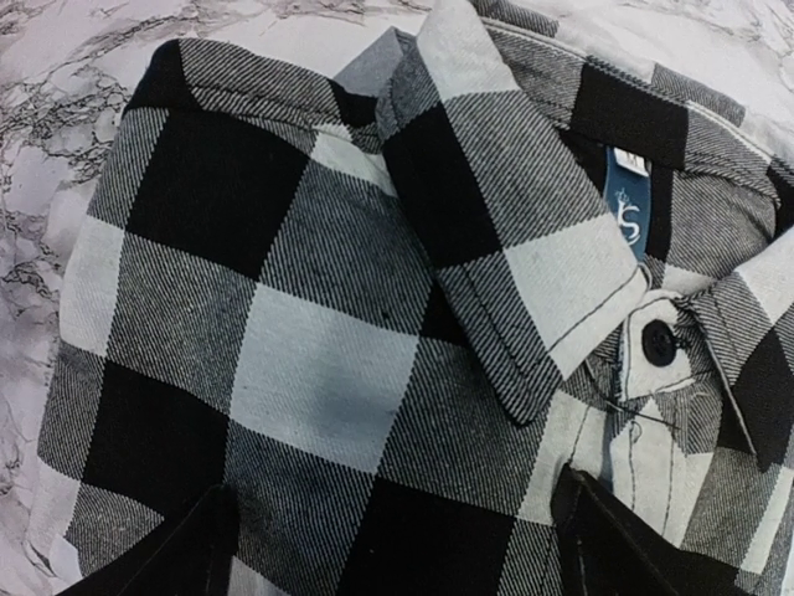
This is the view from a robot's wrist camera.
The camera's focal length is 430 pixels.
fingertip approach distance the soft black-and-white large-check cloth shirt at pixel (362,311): 2.1 centimetres.
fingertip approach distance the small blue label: 4.4 centimetres.
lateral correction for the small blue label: Right.
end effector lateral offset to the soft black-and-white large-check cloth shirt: Left by 0.6 centimetres.
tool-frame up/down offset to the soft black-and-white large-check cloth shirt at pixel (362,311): Up by 4.3 centimetres.
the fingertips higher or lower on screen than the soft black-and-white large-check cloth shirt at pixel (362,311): Lower.
